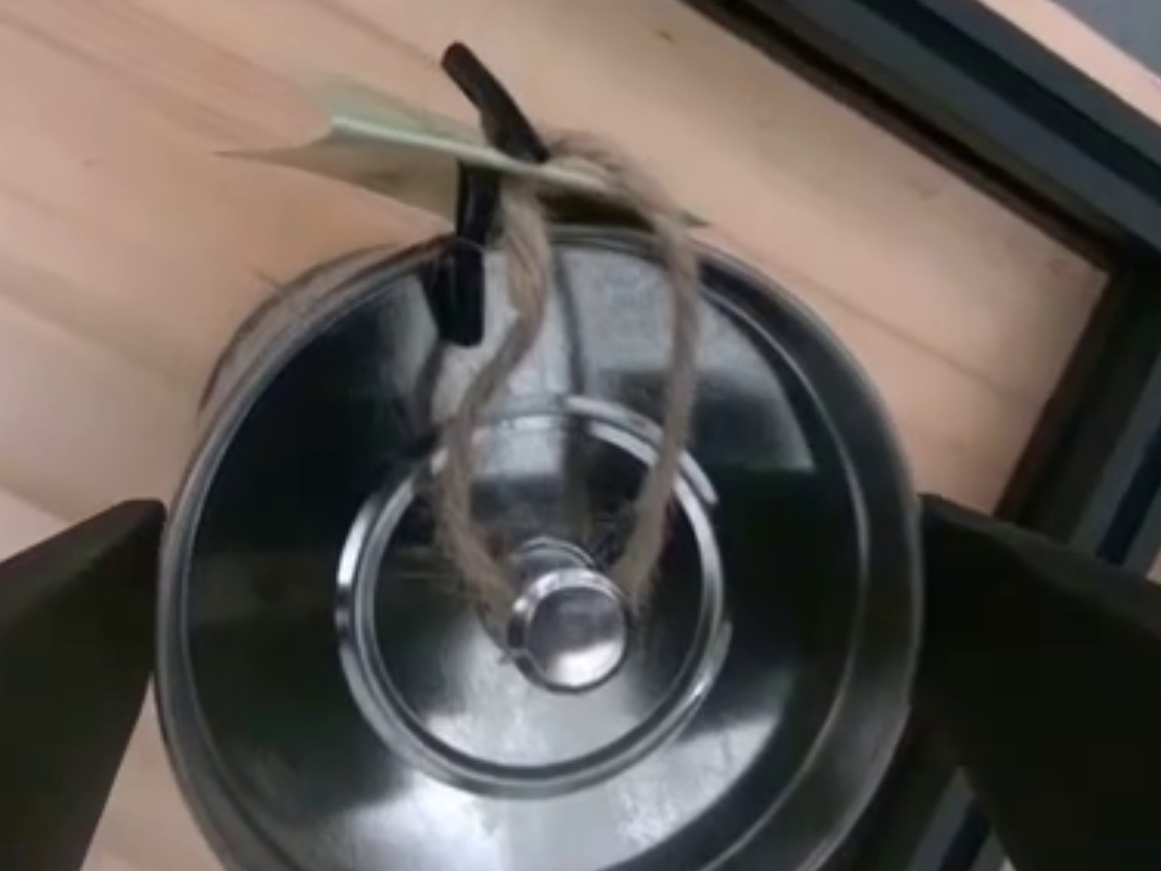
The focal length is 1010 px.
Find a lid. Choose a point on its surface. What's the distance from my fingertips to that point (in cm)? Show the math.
Where the fingertips would meet: at (534, 537), depth ≈ 10.9 cm
Lid: at (582, 752), depth ≈ 9.9 cm
Ahead = object depth - fingertip depth = 9.9 - 10.9 = -1.0 cm
Right of the fingertips ≈ 0.4 cm
Down from the fingertips ≈ 2.0 cm
Straight-line distance = √(ahead² + right² + down²) = √((-1.0)² + 0.4² + 2.0²) = 2.3 cm
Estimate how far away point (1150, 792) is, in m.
0.072
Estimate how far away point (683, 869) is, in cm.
10.1
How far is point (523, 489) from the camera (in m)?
0.096
